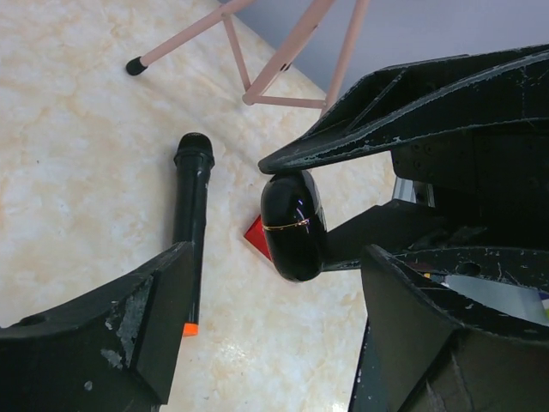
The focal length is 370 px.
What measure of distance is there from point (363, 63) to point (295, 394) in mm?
609

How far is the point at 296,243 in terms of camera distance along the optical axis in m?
0.140

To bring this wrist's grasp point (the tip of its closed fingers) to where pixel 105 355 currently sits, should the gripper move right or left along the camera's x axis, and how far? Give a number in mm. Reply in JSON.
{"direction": "left", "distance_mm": 34}

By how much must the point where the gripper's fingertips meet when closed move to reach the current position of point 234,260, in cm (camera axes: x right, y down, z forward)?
(-5.0, 4.9, 31.7)

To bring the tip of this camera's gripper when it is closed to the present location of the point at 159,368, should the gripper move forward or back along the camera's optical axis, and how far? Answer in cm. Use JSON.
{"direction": "back", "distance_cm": 4.3}

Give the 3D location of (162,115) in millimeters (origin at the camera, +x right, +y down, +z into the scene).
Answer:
(-152, -123, 502)

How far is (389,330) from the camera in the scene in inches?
4.23

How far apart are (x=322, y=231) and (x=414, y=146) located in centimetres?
7.4

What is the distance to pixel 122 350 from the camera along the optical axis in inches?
3.21

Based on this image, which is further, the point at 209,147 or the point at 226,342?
the point at 209,147

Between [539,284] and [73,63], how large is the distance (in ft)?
1.716

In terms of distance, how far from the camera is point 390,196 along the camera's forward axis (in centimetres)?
71.1

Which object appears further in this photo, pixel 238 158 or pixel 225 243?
pixel 238 158

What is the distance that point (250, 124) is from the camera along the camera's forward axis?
0.588 metres

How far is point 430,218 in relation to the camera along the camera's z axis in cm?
18.0

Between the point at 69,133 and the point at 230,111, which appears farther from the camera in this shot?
the point at 230,111

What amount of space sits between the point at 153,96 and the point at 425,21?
19.07 inches

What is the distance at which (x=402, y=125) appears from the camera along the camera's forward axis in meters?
0.139

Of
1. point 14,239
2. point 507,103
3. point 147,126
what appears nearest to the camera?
point 507,103

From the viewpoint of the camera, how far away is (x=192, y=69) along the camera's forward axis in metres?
0.572

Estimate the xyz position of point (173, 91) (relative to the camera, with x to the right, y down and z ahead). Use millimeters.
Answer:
(-145, -165, 533)

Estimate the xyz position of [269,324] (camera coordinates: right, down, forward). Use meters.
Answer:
(-0.006, 0.144, 0.454)

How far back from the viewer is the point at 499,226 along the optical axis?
16.0cm

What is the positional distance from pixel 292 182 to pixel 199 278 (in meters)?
0.282

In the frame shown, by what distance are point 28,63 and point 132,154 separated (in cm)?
15.7

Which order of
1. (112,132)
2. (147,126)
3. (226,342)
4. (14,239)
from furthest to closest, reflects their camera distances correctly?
(147,126) > (112,132) > (226,342) > (14,239)

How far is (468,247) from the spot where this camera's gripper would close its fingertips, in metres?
0.080
